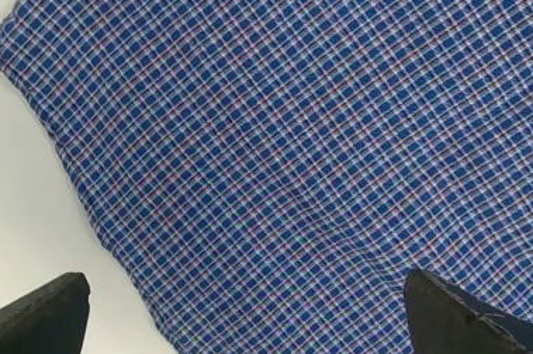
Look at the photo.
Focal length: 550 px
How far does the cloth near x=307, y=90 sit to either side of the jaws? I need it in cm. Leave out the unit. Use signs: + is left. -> -2.4
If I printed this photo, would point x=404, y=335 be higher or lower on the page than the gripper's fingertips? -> lower
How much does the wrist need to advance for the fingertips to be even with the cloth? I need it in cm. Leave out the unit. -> 10.9
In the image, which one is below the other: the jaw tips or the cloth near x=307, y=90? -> the jaw tips
